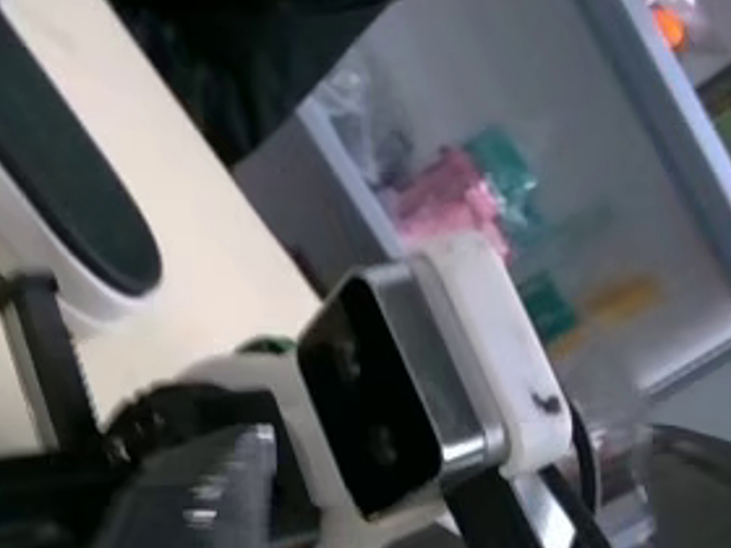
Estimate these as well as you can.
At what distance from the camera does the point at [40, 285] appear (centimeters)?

22.7 centimeters

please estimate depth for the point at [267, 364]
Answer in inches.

8.9 inches

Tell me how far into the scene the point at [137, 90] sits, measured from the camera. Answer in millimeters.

595 millimeters

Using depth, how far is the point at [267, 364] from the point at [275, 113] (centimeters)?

72.6 centimeters

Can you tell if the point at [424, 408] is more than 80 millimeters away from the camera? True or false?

true

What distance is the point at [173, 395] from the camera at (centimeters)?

21.3 centimeters

